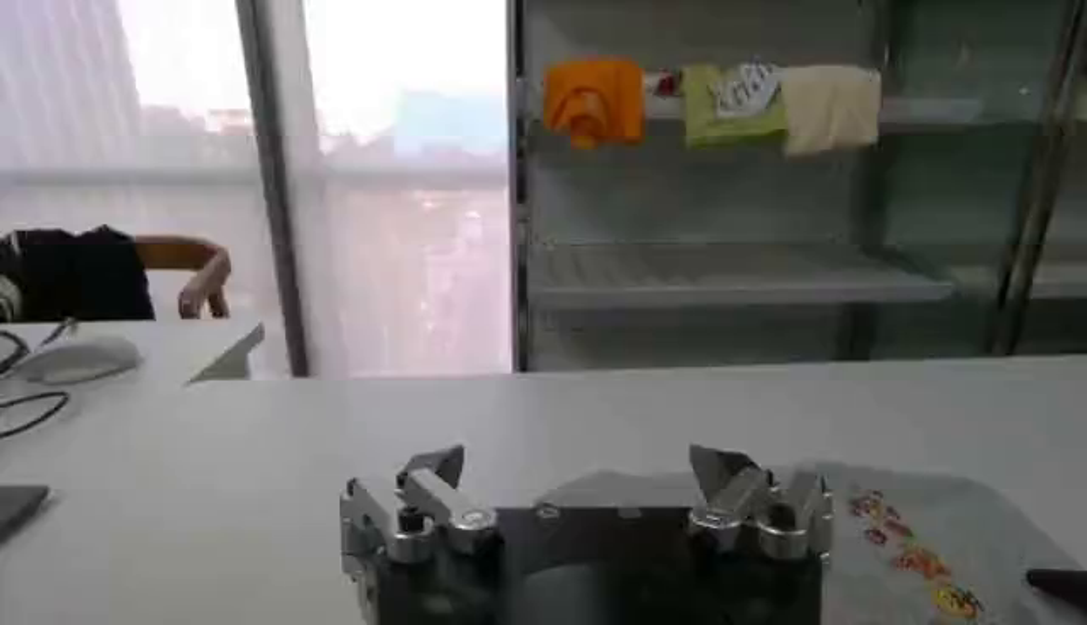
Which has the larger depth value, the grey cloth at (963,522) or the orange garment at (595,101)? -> The orange garment.
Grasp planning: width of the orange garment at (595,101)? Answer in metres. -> 0.182 m.
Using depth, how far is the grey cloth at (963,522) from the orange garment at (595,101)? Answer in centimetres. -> 86.1 cm.
